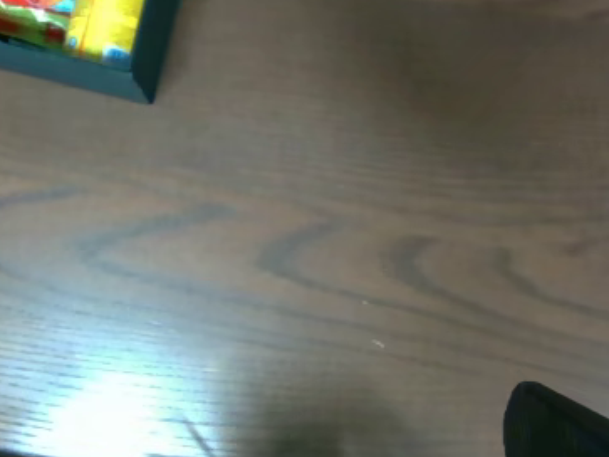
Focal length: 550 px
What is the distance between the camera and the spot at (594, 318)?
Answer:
44.2 cm
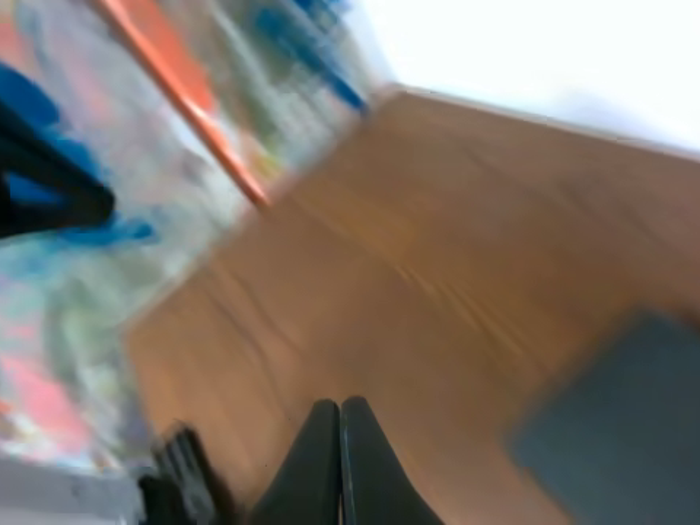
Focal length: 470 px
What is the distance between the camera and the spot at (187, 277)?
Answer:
96.3 cm
